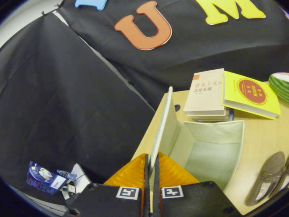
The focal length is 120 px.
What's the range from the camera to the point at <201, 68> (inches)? About 24.1 inches
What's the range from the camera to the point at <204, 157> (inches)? About 14.7 inches
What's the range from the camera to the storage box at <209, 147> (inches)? About 15.1 inches
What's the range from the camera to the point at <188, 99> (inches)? About 20.1 inches
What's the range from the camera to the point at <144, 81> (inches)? About 36.8 inches
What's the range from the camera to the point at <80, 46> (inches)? About 29.3 inches
